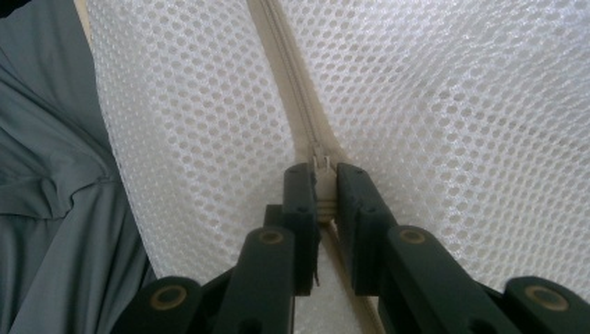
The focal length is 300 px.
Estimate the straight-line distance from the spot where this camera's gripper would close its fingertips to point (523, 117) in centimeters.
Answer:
8.5

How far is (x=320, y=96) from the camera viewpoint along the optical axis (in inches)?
3.90

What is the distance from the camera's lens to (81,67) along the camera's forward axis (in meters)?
0.220

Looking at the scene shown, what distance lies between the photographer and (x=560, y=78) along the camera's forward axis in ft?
0.377

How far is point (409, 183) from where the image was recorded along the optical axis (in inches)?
4.13

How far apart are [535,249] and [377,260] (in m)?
0.090

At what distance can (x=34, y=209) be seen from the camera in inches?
7.71

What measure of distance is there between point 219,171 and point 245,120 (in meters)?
0.018

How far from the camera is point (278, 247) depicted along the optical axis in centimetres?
6.4

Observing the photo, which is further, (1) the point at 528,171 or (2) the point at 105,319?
(2) the point at 105,319

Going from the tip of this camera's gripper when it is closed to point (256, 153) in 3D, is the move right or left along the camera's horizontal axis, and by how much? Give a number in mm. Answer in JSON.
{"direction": "left", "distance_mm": 21}

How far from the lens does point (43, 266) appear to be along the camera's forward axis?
7.32 inches

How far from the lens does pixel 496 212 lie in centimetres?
12.0

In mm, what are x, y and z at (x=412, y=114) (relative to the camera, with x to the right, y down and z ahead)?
(42, -18, 108)

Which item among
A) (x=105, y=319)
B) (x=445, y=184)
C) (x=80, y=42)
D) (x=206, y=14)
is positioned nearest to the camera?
(x=206, y=14)

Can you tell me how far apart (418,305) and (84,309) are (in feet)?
0.700

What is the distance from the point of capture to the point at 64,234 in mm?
191

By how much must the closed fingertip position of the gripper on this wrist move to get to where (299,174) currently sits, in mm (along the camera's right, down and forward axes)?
(-7, -4, -25)

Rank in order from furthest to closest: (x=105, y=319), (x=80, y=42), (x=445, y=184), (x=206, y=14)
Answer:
(x=80, y=42)
(x=105, y=319)
(x=445, y=184)
(x=206, y=14)

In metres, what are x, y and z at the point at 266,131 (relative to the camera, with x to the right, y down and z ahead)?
(-0.009, -0.011, 0.095)

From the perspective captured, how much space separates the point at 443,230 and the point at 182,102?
3.86 inches

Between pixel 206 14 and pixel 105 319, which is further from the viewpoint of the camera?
pixel 105 319

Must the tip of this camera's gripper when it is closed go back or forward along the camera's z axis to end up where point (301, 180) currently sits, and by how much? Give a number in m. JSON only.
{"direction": "back", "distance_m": 0.028}

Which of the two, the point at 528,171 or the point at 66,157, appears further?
the point at 66,157

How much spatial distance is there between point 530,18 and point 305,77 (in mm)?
91

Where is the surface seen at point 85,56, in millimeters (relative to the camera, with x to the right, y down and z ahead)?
(-153, -81, 220)

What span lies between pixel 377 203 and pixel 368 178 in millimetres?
12
